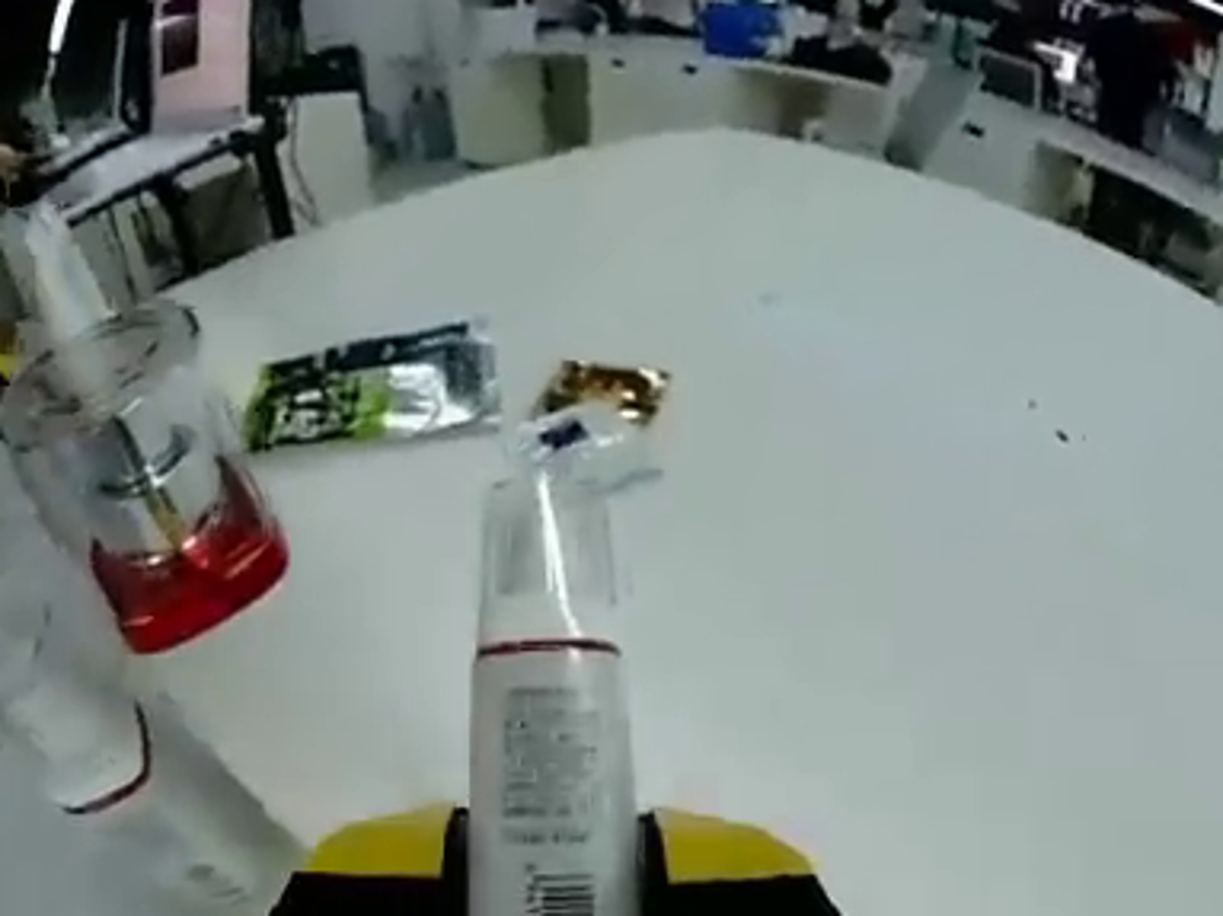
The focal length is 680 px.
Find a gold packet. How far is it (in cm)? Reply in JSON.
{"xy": [630, 387], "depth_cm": 37.1}
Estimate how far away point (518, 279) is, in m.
0.501
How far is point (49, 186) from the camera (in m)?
0.648
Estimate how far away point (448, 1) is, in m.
3.352
